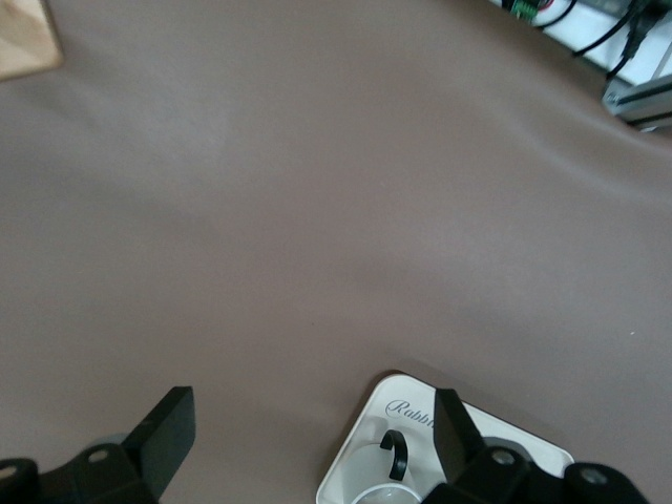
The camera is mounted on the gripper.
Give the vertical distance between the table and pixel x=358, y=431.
0.0 centimetres
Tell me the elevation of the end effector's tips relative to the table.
33.1 centimetres
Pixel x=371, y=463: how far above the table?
4.6 centimetres
